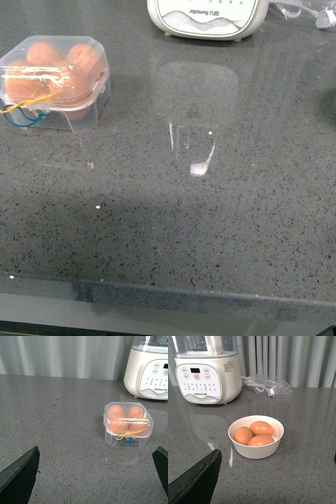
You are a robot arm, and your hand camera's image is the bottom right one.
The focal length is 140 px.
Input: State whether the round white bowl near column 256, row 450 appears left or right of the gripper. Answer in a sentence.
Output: The round white bowl near column 256, row 450 lies to the gripper's left.
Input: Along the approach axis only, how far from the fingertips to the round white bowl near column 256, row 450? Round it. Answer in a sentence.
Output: Along the tool axis, the round white bowl near column 256, row 450 sits beyond the tool tip by 5 inches.
